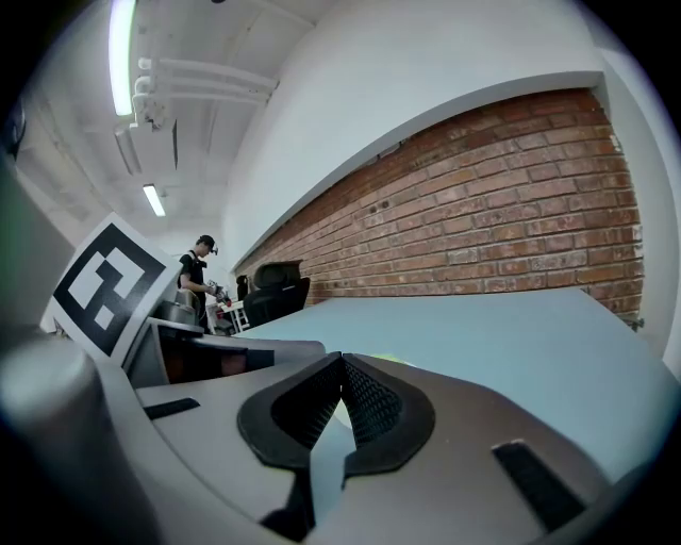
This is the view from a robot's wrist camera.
Prompt: Please report the distance between the lens and pixel 241,324. Round it.
Response: 5 ft

Prompt: Estimate the real-world distance between pixel 276,178 and pixel 407,246. Round it.
Response: 4 ft

Prompt: From where the camera stands, is pixel 264,162 or pixel 214,228 closer?
Response: Pixel 264,162

